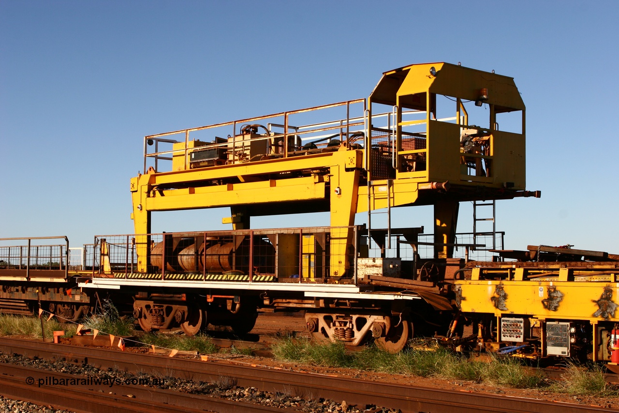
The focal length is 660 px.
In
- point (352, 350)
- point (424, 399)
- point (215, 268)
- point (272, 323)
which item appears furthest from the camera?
point (272, 323)

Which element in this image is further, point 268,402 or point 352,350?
point 352,350

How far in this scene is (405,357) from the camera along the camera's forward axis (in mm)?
11289

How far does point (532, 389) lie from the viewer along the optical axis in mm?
9594

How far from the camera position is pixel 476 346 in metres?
11.7

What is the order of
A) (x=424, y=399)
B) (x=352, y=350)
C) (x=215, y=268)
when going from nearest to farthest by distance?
(x=424, y=399), (x=352, y=350), (x=215, y=268)

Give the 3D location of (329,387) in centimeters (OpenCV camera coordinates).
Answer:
(28, 262, 954)

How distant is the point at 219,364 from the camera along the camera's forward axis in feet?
37.0

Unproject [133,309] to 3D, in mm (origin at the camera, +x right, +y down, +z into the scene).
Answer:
(-4786, 2784, 17828)

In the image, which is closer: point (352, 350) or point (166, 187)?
point (352, 350)

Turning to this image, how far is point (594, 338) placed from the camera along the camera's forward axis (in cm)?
984

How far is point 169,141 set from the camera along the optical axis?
739 inches

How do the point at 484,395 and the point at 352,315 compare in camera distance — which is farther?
the point at 352,315

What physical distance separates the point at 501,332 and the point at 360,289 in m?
2.58

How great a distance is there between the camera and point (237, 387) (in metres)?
9.98

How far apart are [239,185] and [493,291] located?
23.5 feet

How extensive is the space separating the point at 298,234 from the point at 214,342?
315 cm

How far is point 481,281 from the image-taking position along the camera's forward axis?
1116cm

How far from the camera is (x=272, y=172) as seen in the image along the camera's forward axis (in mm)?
15047

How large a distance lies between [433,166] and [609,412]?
248 inches

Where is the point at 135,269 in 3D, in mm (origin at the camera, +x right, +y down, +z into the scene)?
(-4729, 1723, 17859)

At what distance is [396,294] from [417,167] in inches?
131

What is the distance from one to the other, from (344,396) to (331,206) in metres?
5.57
